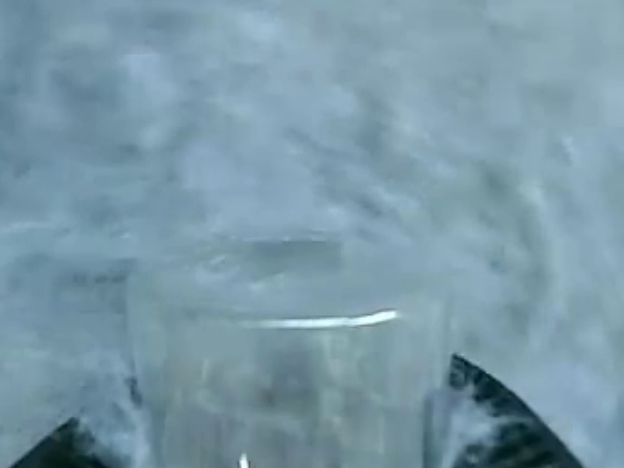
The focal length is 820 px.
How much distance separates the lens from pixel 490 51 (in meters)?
0.121

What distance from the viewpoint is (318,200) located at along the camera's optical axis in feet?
0.399

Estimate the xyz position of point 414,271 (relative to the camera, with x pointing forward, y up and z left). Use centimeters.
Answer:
(12.5, -0.6, -1.5)

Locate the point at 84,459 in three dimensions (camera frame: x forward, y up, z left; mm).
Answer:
(107, -30, 31)

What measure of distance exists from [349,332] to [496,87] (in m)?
0.041

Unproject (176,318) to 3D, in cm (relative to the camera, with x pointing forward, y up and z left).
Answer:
(11.7, -1.2, 1.9)

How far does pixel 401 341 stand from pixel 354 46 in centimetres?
4.3

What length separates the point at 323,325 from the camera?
11.8 cm

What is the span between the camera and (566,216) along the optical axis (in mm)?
130

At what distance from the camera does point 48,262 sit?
115 millimetres

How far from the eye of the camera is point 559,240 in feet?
0.429

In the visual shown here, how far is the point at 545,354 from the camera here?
136 mm

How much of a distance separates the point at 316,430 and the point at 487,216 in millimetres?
41

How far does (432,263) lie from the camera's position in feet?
0.417

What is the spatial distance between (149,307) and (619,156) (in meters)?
0.074

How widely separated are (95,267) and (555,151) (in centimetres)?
7.0

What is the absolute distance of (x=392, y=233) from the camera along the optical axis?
0.125m
